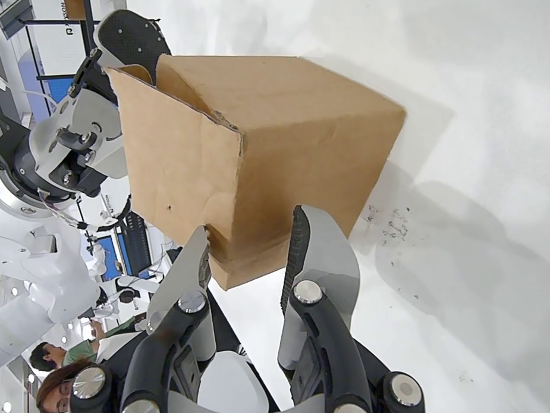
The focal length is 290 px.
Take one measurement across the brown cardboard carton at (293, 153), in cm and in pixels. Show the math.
Real span ≈ 12.7 cm
Endpoints: (131, 184), (398, 134)
Span in pixels = √((398 - 131)² + (184 - 134)²) = 272 px
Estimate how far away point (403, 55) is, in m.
0.11
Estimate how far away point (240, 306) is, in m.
0.36
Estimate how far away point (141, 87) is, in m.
0.11
